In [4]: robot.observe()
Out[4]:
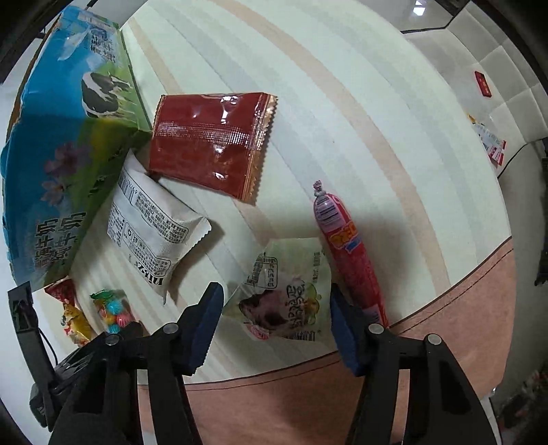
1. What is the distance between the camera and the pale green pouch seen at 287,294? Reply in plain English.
The pale green pouch seen at 287,294 lies at roughly 9.9cm from the camera.
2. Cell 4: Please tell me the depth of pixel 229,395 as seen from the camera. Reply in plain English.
The camera sees pixel 229,395 at a depth of 16.1cm.
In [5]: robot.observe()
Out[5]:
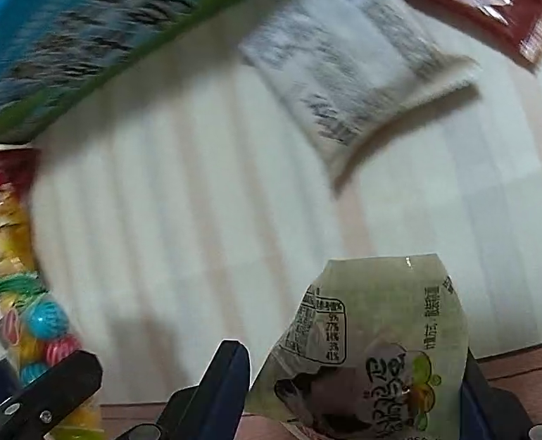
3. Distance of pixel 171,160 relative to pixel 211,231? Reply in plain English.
Between pixel 211,231 and pixel 171,160, the distance is 4.7cm.
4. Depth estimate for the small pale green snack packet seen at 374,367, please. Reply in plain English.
Along the camera's viewing axis, the small pale green snack packet seen at 374,367 is 9.8cm out.
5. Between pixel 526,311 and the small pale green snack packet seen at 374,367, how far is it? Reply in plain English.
The small pale green snack packet seen at 374,367 and pixel 526,311 sit about 9.1cm from each other.
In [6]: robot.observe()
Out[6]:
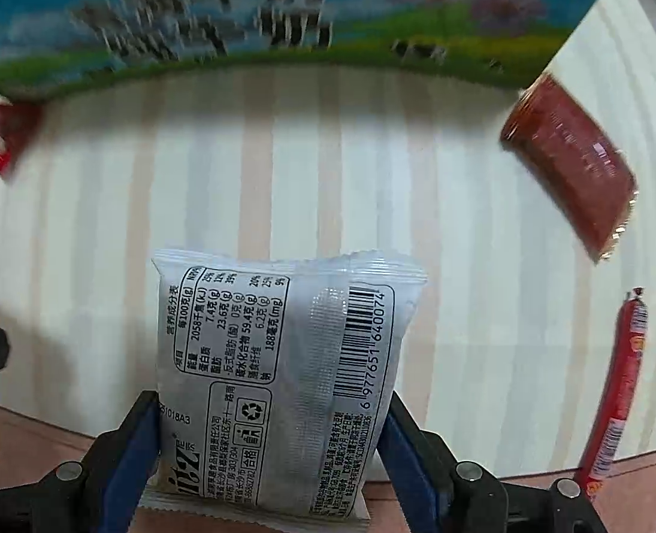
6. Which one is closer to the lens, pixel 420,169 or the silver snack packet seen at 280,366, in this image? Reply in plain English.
In the depth comparison of pixel 420,169 and the silver snack packet seen at 280,366, the closer one is the silver snack packet seen at 280,366.
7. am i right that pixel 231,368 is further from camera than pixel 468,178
No.
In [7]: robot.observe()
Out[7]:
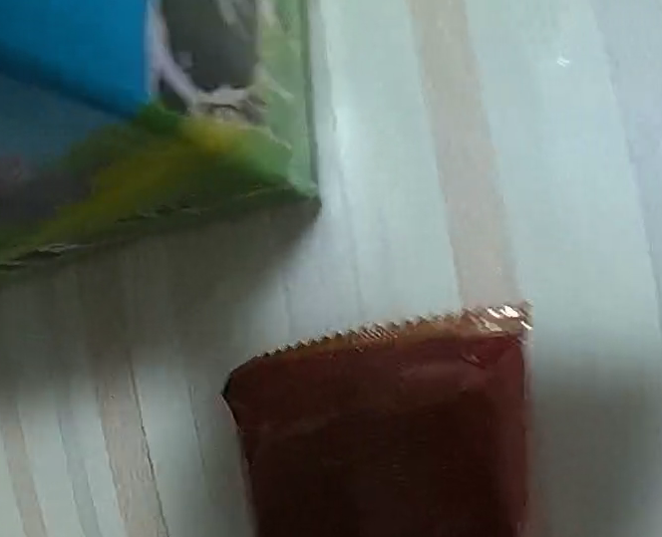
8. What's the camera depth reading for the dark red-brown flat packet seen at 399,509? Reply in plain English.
The image puts the dark red-brown flat packet seen at 399,509 at a depth of 10.9cm.
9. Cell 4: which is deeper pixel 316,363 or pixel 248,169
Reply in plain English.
Out of pixel 316,363 and pixel 248,169, the one further from the camera is pixel 316,363.
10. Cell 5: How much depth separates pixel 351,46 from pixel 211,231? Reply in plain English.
Depth-wise, pixel 211,231 exceeds pixel 351,46 by 4.6cm.
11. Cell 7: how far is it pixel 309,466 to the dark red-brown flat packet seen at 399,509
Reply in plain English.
Pixel 309,466 and the dark red-brown flat packet seen at 399,509 are 1.9cm apart.
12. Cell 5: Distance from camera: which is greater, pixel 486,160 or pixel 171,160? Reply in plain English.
Out of pixel 486,160 and pixel 171,160, the one further from the camera is pixel 171,160.
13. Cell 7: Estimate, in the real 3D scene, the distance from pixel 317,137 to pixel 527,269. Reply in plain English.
Measured in 3D, the distance from pixel 317,137 to pixel 527,269 is 5.1cm.
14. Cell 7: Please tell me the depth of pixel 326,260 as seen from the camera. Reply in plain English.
By my estimate, pixel 326,260 is 12.5cm from the camera.
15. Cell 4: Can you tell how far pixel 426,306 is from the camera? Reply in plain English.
From where the picture was taken, pixel 426,306 is about 10.4cm away.
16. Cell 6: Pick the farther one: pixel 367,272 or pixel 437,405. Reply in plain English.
Checking pixel 367,272 against pixel 437,405, the farther from the camera turns out to be pixel 437,405.
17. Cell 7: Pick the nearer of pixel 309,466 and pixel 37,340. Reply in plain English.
Out of pixel 309,466 and pixel 37,340, closest to the camera is pixel 309,466.
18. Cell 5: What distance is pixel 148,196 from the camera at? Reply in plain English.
Pixel 148,196 appears at a camera distance of 24.1cm.
